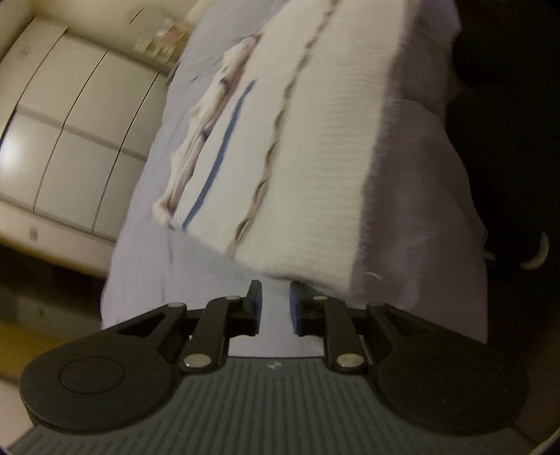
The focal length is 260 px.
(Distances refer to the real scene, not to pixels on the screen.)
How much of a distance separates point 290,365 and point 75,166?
2.64 m

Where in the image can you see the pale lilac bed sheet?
(168, 252)

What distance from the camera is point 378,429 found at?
0.04 m

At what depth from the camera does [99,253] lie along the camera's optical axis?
6.648 feet

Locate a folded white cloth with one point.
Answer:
(315, 147)

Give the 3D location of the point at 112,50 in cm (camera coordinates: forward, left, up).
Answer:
(179.9, 167.0, 182.4)

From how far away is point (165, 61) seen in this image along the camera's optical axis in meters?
2.06

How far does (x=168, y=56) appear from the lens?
199.6 cm

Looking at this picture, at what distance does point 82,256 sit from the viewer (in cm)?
190.8

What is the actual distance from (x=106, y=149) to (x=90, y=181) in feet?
1.12

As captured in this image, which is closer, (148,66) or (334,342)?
(334,342)

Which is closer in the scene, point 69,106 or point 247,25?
point 247,25

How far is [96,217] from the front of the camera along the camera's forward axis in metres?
2.02

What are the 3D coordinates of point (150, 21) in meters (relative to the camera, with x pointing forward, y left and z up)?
(1.530, 1.092, 1.805)

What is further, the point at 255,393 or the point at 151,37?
the point at 151,37

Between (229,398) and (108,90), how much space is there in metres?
2.83

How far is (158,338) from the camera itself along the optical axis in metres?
0.07

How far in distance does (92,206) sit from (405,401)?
2.62 meters

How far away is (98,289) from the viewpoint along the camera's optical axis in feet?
9.11
